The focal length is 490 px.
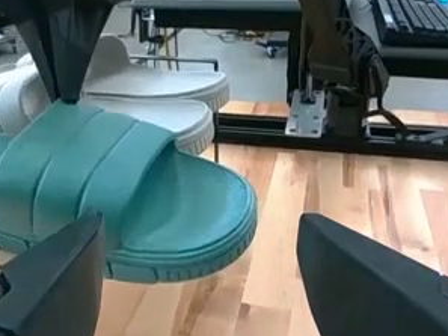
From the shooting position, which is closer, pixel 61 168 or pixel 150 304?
pixel 61 168

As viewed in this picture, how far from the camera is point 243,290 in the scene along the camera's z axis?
1.540 feet

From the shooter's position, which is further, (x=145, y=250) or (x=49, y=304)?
(x=145, y=250)

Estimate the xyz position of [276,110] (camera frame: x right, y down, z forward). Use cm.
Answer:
(8.4, -9.5, 82.0)

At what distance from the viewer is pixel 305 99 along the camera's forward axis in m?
0.745

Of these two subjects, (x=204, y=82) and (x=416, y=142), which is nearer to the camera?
(x=204, y=82)

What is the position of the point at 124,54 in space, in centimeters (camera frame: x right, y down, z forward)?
(-10.3, -11.6, 49.1)

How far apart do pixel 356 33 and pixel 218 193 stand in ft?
1.349

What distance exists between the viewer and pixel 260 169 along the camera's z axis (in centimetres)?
67.6

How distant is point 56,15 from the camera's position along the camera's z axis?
0.919 ft

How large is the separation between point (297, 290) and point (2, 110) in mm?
307

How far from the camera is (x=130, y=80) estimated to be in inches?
17.97

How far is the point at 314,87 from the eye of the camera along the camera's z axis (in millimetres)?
718

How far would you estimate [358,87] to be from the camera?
662 millimetres

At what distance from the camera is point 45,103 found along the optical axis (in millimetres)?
368

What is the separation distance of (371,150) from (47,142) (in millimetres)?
538

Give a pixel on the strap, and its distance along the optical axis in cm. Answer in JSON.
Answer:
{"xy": [74, 119], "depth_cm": 27.7}

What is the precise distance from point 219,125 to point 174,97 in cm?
34.0
